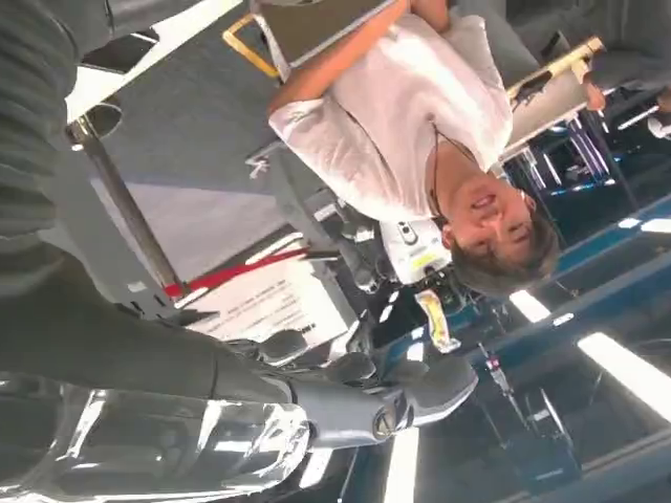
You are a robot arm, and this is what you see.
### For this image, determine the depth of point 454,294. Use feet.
Relative to the camera, point 454,294 sits at a depth of 7.2 feet.

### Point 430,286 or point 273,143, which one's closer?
Comparing point 273,143 and point 430,286, the smaller distance from the camera belongs to point 430,286.

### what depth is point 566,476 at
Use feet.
From the lens, point 566,476 is about 6.2 feet away.

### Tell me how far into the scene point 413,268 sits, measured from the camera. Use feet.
Judging by eye, point 413,268 is 6.9 feet from the camera.

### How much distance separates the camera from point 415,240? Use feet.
The range from the camera to point 415,240 is 6.7 feet.

